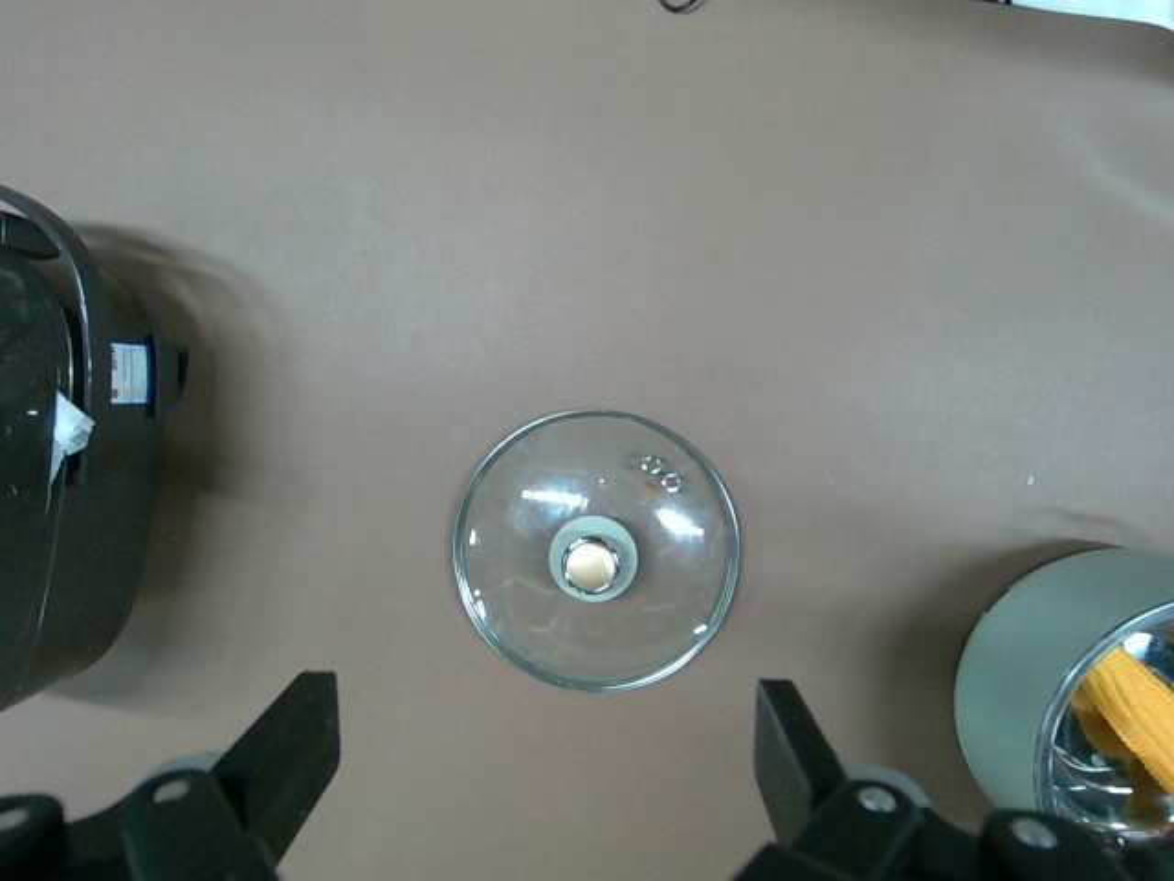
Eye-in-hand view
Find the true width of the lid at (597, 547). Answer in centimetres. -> 24.1 centimetres
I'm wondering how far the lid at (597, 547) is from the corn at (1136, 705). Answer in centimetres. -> 40.7 centimetres
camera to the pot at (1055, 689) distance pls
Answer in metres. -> 0.461 metres
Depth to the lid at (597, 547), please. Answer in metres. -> 0.548 metres
